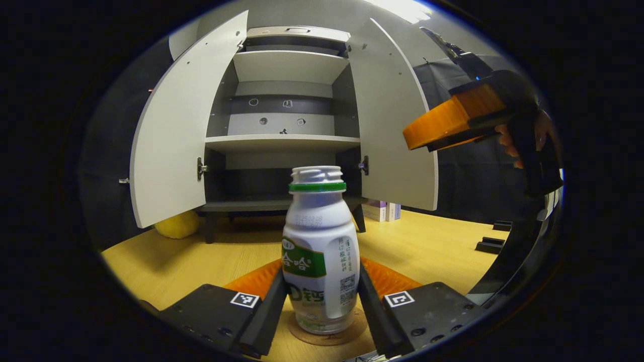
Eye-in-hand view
(1) Can you tell how far the wooden table at (x=432, y=246) is from the camera? I need it in centimeters.
Solution: About 34.9 cm
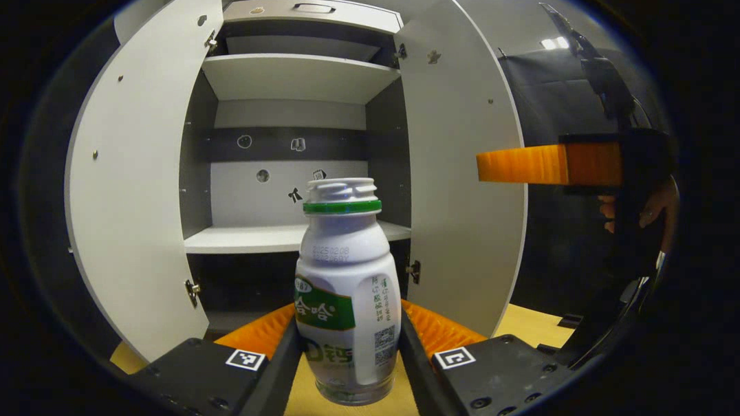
(2) Can you tell how far the open cabinet at (x=294, y=79) is from the camera? I need it in centimeters.
Solution: About 46.4 cm
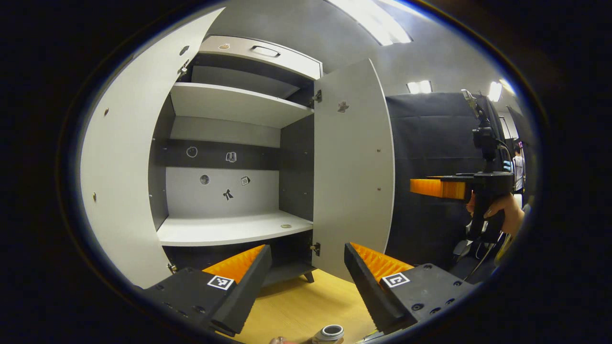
(3) Can you tell how far pixel (x=281, y=60) is from the camera? I need it in centimeters.
Solution: About 39.9 cm
